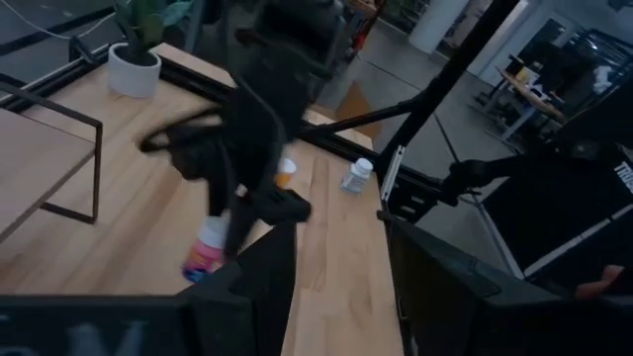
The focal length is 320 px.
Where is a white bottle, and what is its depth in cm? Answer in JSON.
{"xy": [352, 184], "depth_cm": 77.3}
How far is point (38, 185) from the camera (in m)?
0.305
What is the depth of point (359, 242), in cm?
68.0
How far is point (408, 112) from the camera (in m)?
0.808
